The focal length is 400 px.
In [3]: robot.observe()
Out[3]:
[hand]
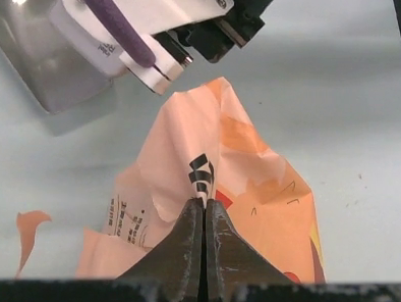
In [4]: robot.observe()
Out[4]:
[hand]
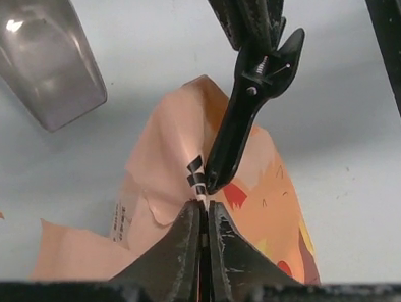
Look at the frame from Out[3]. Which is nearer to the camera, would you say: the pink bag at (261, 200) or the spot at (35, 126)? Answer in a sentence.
The pink bag at (261, 200) and the spot at (35, 126) differ in depth, and the closer of them is the pink bag at (261, 200).
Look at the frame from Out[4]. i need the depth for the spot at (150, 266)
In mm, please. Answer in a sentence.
The estimated depth of the spot at (150, 266) from the camera is 87 mm.
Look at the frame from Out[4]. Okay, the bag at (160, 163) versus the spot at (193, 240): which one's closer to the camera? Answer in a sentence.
In the comparison between the bag at (160, 163) and the spot at (193, 240), the closer to the camera is the spot at (193, 240).
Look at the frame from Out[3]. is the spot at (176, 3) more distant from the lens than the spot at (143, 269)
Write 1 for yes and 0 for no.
1
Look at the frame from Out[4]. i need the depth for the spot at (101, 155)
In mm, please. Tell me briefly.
The camera depth at the spot at (101, 155) is 326 mm.
